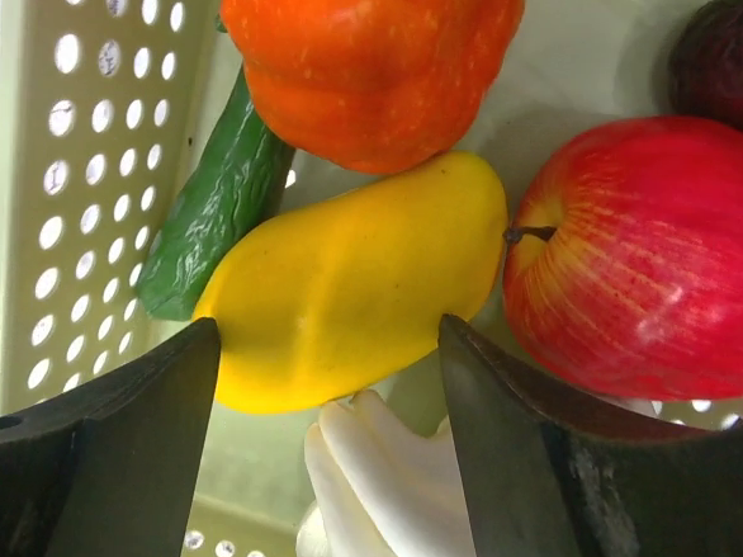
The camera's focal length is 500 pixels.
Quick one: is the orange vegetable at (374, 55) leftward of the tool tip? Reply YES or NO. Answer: NO
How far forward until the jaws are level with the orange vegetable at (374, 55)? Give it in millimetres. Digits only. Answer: 20
